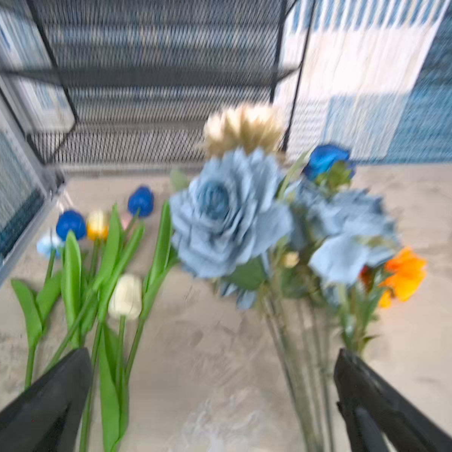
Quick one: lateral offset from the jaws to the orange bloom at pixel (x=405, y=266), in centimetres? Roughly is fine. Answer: 19 centimetres to the right.
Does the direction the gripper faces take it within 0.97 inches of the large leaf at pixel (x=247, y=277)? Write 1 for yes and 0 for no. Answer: 0
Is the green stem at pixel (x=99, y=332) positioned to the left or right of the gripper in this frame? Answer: Left.
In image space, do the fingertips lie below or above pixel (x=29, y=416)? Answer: Above.
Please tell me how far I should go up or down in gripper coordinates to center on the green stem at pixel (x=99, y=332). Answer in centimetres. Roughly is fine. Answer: 12 centimetres down.
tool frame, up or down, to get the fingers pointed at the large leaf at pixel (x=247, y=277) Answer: Down.
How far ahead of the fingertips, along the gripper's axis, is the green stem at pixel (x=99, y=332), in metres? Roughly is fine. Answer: About 0.11 metres.
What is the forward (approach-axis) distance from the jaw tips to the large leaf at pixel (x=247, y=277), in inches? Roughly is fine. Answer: About 4 inches.
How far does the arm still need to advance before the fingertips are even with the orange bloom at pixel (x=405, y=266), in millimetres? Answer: About 137 millimetres.
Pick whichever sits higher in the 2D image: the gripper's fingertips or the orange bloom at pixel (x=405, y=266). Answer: The orange bloom at pixel (x=405, y=266).
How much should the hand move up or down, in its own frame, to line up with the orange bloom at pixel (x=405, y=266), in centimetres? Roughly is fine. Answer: 6 centimetres down.
